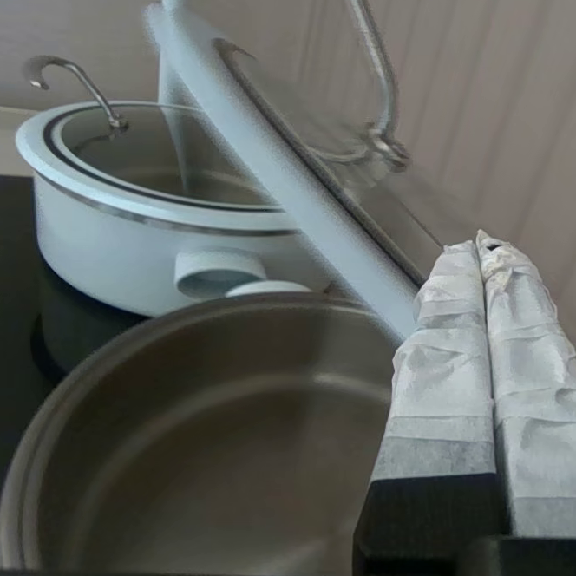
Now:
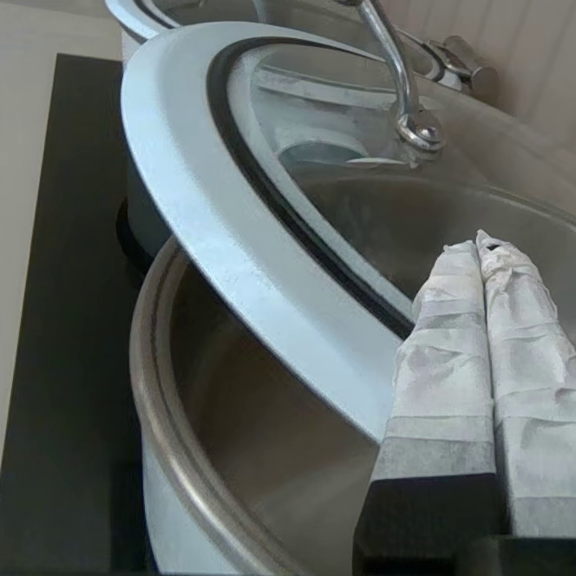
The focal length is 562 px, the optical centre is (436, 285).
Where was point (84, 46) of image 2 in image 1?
[0, 163]
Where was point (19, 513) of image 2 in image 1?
out of view
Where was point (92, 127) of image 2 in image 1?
[3, 249]
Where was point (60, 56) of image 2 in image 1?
out of view
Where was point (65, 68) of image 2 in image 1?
out of view
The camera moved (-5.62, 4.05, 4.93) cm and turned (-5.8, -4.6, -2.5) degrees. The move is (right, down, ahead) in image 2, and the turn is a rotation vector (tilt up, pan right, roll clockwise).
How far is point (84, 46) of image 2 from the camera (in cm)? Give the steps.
Same point in image 1: (0, 163)
Lens distortion: too large to triangulate
Depth ≈ 68.8 cm
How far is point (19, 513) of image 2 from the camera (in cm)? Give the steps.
Same point in image 1: out of view, so can't triangulate
Depth ≈ 24.9 cm
